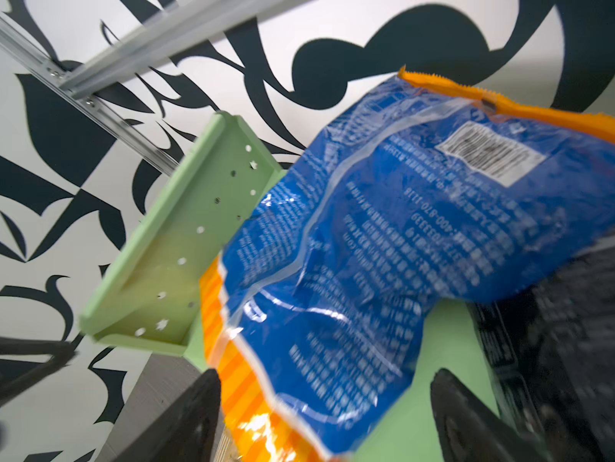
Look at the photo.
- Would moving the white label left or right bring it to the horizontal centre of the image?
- Left
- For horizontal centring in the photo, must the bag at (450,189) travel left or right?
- Left
